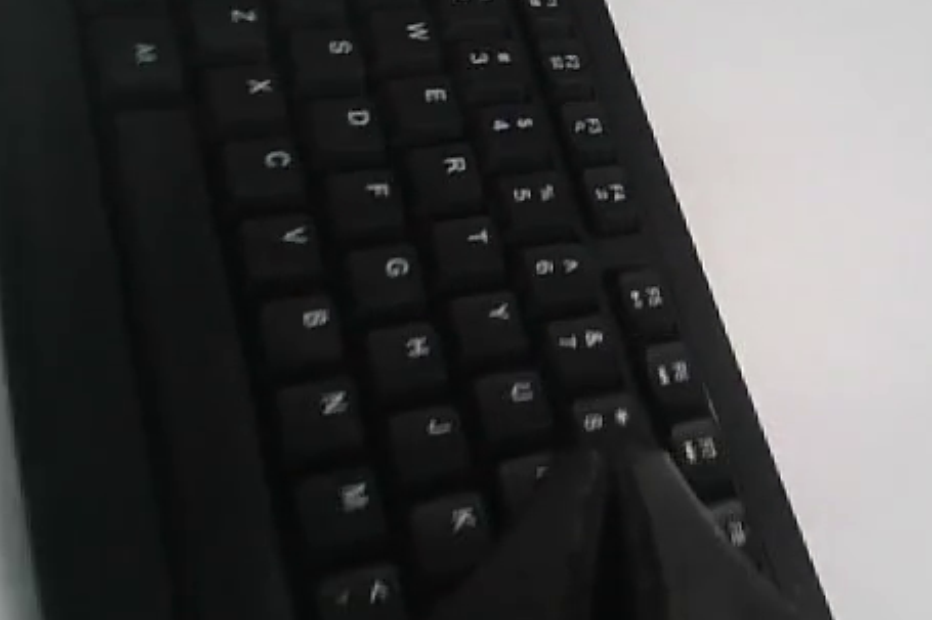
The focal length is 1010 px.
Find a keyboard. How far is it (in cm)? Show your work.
Location: (345, 250)
Opposite edges: (6, 354), (660, 158)
Size in the image = sqrt((660 - 6)^2 + (354 - 158)^2) = 683 px
Real size ≈ 14.5 cm
Depth = focal length * real size / size in the image = 1010 * 14.5 / 683 = 21.4 cm
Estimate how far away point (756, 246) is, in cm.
27.6
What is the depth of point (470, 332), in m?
0.211
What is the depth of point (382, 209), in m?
0.216
